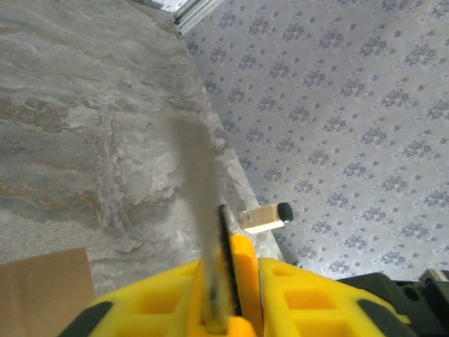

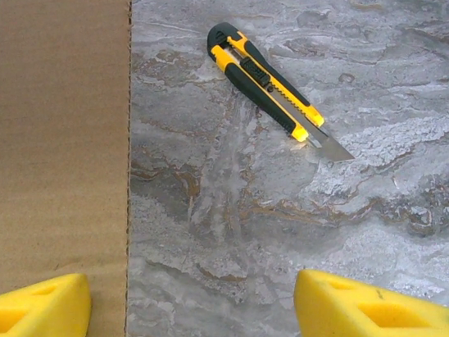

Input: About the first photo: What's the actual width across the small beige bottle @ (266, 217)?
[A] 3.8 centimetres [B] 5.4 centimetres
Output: B
